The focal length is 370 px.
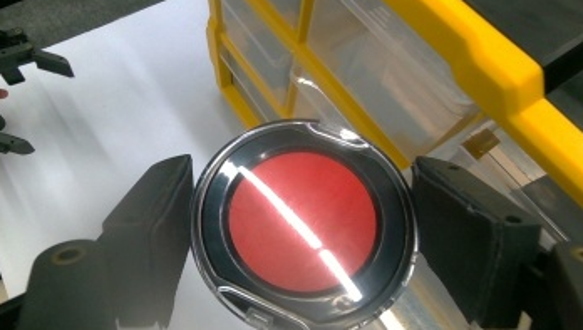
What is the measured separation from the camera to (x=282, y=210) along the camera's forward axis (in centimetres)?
8.6

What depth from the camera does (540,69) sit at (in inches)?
5.15

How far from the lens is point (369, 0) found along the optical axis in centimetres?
16.7

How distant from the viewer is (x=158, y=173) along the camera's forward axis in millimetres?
88

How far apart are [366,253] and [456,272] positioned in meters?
0.020

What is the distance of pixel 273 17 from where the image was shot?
26.5cm

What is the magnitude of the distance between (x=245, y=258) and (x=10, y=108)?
1.683 feet

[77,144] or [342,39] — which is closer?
[342,39]

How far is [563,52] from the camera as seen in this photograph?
135 millimetres

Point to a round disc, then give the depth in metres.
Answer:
(304, 228), 0.085 metres

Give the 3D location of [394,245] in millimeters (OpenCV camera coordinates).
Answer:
(24, 18, 85)

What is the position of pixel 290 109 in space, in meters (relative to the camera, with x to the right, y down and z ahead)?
(-0.001, -0.050, 0.330)

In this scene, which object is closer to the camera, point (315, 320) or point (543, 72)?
point (315, 320)

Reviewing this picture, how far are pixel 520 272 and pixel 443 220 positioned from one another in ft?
0.059

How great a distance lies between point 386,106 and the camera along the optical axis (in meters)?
0.212

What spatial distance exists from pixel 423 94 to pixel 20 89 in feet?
1.669

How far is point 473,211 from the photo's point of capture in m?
0.075

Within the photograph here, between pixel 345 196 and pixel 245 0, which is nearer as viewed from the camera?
pixel 345 196
